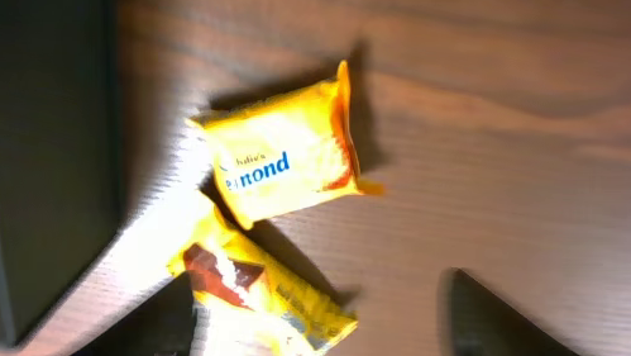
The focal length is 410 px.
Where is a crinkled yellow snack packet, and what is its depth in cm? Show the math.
Position in the image: (278, 141)
Endpoints: (214, 167), (348, 130)
Span in pixels = sqrt((348 - 214)**2 + (167 - 130)**2) = 139 px
True span ~ 6.2 cm
Distance = focal length * true span / span in pixels = 410 * 6.2 / 139 = 18.3 cm
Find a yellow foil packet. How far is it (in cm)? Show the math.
Position in the image: (242, 280)
Endpoints: (191, 240), (328, 350)
Span in pixels = sqrt((328 - 191)**2 + (350 - 240)**2) = 176 px
True span ~ 9.1 cm
Distance = focal length * true span / span in pixels = 410 * 9.1 / 176 = 21.2 cm
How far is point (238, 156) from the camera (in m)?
0.178
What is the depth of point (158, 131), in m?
0.202
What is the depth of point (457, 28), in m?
0.180
